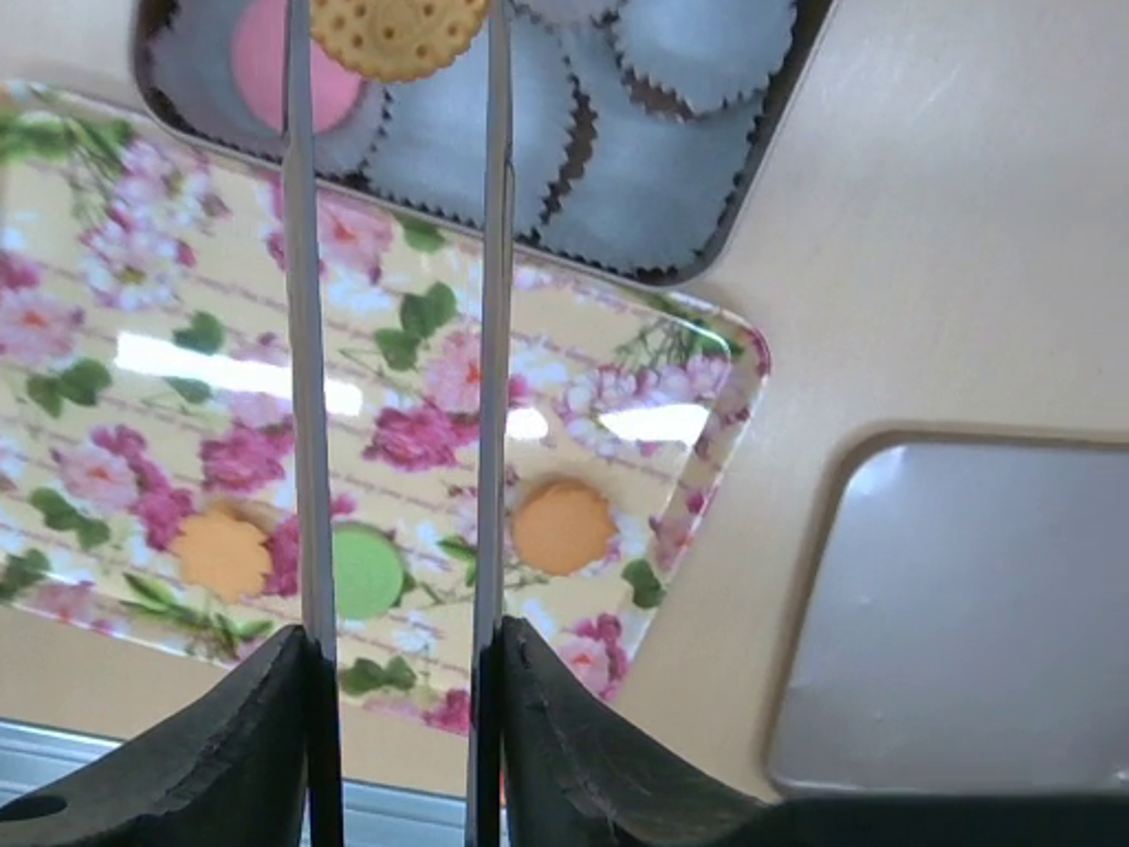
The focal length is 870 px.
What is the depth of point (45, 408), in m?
0.343
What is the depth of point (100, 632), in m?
0.398
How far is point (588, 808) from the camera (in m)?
0.071
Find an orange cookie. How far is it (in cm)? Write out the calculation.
Pixel: (562, 524)
Edges: (518, 549), (605, 506)
Size in pixels = sqrt((605 - 518)^2 + (549 - 506)^2) = 97 px
Real size: about 3.7 cm
Depth = focal length * real size / size in pixels = 870 * 3.7 / 97 = 33.2 cm
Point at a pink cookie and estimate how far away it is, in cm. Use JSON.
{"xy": [260, 38], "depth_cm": 26.5}
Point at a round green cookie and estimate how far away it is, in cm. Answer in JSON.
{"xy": [368, 557], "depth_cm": 35.7}
